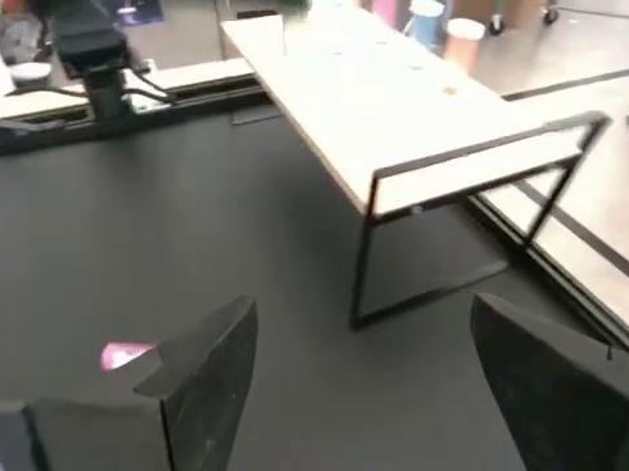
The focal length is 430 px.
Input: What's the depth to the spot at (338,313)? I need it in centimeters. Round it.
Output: 40 cm
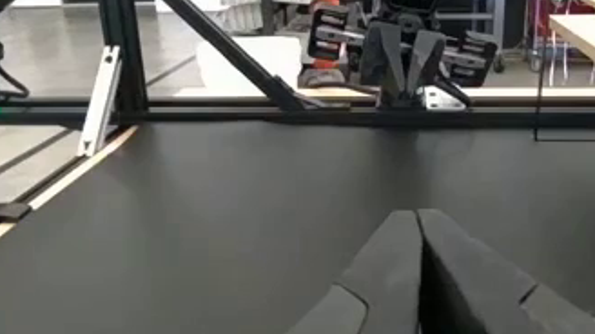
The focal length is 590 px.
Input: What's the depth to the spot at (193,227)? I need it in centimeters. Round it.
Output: 52 cm
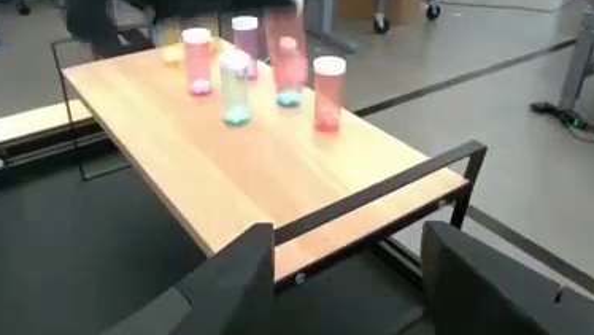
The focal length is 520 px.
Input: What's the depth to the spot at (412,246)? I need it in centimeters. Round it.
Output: 54 cm
